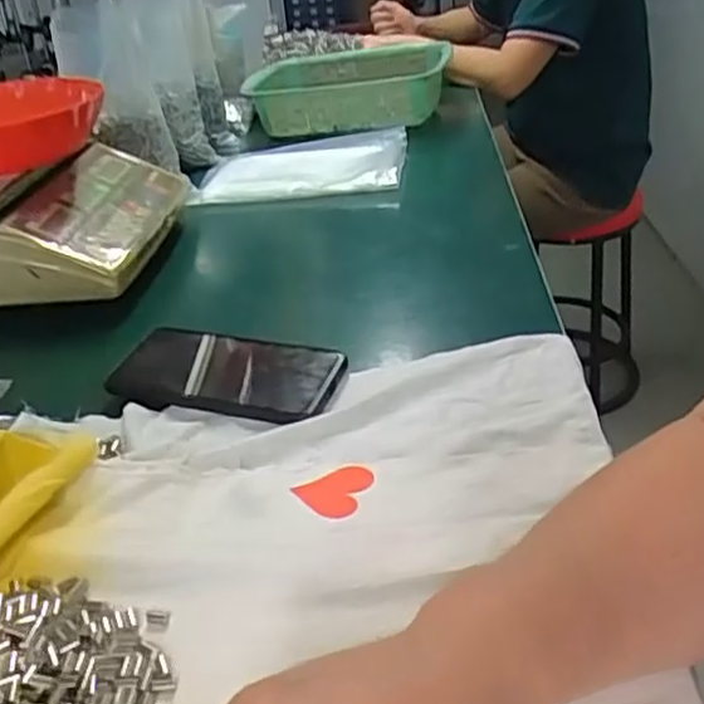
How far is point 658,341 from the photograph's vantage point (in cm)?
184.1

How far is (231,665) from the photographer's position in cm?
34.3

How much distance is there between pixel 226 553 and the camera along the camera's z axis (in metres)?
0.402

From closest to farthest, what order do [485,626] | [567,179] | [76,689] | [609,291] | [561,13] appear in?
[485,626]
[76,689]
[561,13]
[567,179]
[609,291]

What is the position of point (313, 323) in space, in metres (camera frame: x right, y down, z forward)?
(-0.033, -0.025, 0.659)

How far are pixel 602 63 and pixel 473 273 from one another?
811 millimetres

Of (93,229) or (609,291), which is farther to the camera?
(609,291)

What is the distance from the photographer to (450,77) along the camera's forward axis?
3.830 ft

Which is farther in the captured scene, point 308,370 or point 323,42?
point 323,42

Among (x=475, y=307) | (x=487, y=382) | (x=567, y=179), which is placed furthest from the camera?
(x=567, y=179)

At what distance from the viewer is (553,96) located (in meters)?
1.300

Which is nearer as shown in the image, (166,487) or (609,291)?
(166,487)

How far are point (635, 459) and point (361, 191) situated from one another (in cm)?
58.9

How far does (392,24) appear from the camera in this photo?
1437mm

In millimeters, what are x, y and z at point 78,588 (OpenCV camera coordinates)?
(-142, 123, 398)

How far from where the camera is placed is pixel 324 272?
71.5cm

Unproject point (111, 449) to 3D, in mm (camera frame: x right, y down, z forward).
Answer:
(-156, 63, 495)

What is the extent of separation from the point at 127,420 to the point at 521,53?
933mm

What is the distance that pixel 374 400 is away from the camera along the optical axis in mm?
504

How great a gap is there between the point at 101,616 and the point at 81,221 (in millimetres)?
421

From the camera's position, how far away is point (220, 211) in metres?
0.887

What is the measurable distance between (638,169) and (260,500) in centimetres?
129.7
